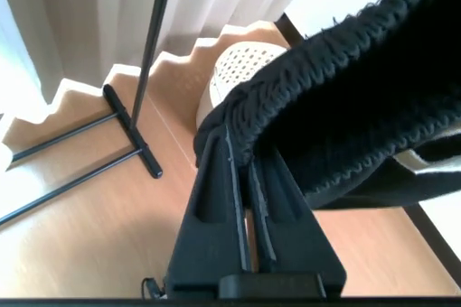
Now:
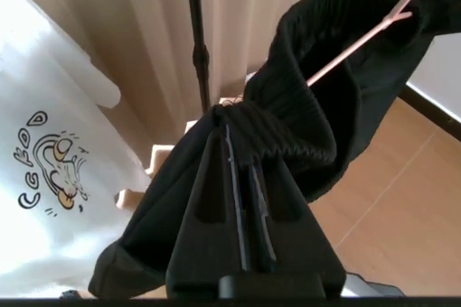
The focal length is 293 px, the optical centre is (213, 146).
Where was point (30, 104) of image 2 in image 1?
out of view
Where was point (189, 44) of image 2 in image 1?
out of view
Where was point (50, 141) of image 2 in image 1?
out of view
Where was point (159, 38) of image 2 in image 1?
out of view
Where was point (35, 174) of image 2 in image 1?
out of view
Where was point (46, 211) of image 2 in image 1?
out of view
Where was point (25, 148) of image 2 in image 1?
out of view
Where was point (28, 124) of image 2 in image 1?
out of view
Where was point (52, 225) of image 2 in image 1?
out of view
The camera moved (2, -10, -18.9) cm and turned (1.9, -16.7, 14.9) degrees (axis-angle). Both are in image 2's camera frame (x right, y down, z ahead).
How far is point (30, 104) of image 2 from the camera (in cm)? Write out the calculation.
Same point in image 1: out of view, so can't triangulate
Depth by eye ~ 46.1 cm
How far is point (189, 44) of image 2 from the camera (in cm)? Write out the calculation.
Same point in image 1: out of view, so can't triangulate
Depth by eye ~ 89.0 cm
